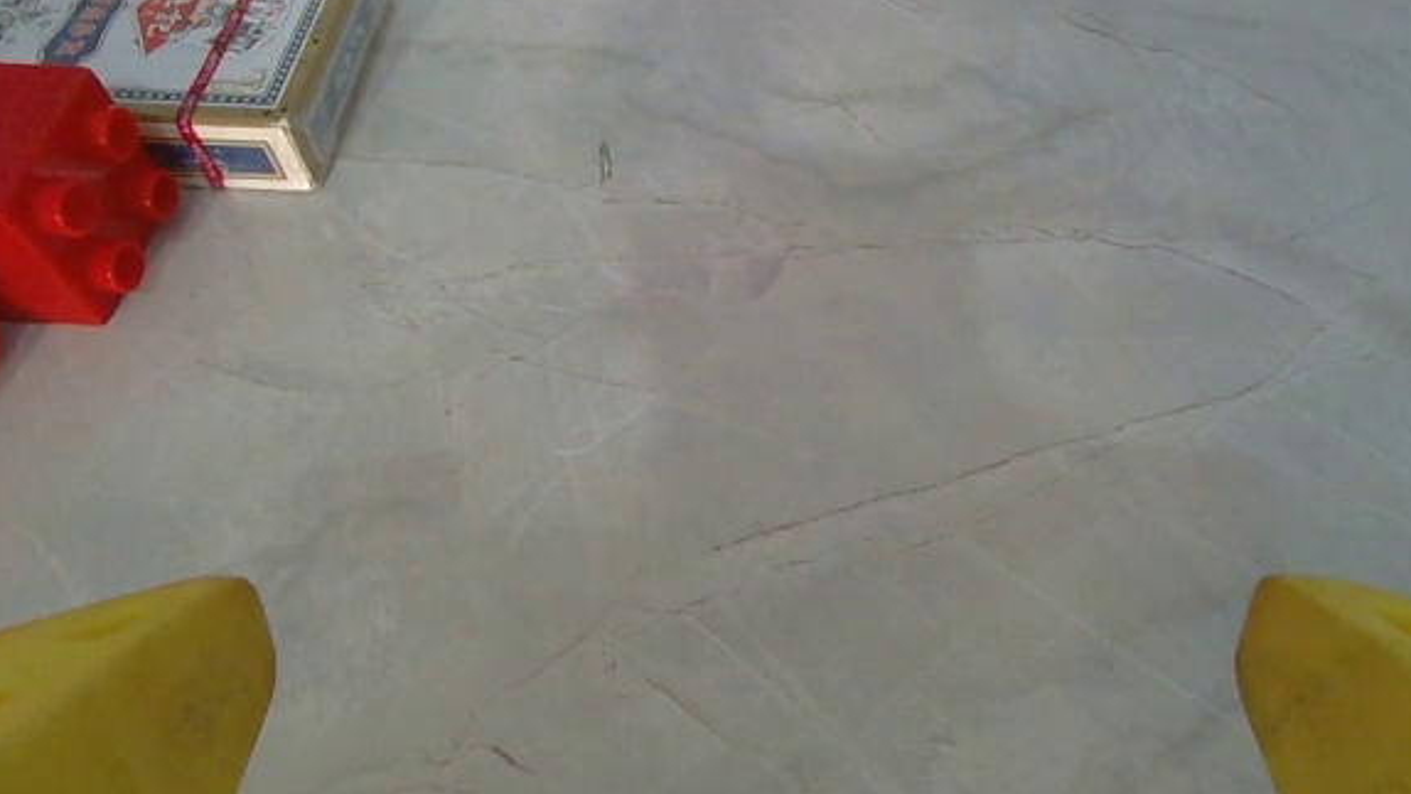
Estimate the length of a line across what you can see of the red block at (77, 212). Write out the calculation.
Physical size ~ 4.3 cm
Edges: (77, 67), (77, 323)
Apparent size = 323 - 67 = 256 px
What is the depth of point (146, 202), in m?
0.169
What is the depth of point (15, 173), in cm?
14.6
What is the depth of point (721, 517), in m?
0.150
